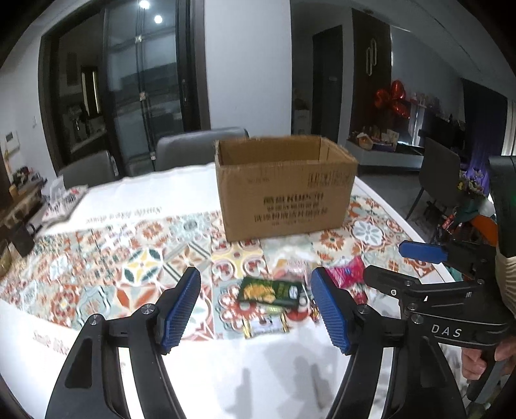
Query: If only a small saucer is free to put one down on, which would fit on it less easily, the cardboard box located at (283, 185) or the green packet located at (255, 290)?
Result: the cardboard box
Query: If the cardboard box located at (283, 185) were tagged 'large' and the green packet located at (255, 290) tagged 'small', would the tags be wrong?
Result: no
